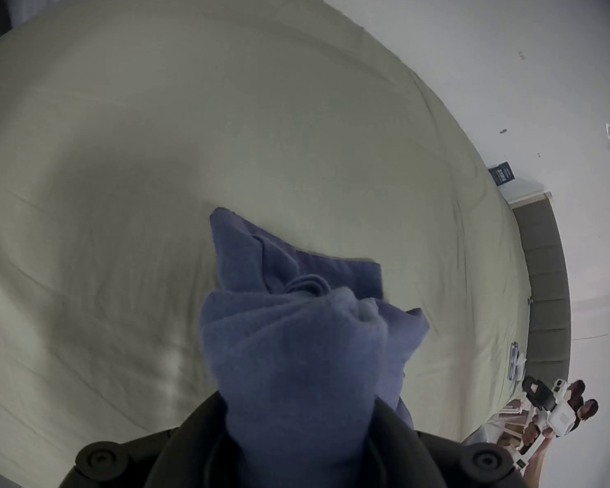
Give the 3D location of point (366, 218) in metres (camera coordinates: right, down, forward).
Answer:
(0.061, -0.026, 0.227)

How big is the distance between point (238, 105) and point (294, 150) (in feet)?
0.22

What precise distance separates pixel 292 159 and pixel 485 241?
1.858 ft

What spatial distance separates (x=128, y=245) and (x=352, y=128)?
0.845ft

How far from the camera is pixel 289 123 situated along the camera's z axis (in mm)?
204

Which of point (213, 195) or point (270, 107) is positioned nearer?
point (213, 195)

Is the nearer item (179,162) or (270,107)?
(179,162)

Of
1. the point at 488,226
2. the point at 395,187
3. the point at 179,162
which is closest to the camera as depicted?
the point at 179,162

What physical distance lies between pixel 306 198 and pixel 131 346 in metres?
0.17

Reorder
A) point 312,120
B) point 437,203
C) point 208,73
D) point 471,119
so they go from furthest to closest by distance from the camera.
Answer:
point 471,119 > point 437,203 > point 312,120 > point 208,73

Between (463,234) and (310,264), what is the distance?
366 millimetres

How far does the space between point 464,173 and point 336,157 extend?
19.32 inches

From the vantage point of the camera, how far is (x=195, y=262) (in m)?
0.13

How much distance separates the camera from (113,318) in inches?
3.90

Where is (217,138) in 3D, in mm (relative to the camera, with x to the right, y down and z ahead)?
(-66, -83, 162)

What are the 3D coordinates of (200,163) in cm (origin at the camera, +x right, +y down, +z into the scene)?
(-7.4, -5.9, 15.0)

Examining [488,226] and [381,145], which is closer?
[381,145]

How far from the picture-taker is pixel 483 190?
62.6 centimetres

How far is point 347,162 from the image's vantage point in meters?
0.23

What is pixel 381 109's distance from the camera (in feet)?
1.06

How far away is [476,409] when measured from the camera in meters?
0.35

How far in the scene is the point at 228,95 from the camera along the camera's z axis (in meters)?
0.18

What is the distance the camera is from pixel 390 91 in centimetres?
37.6
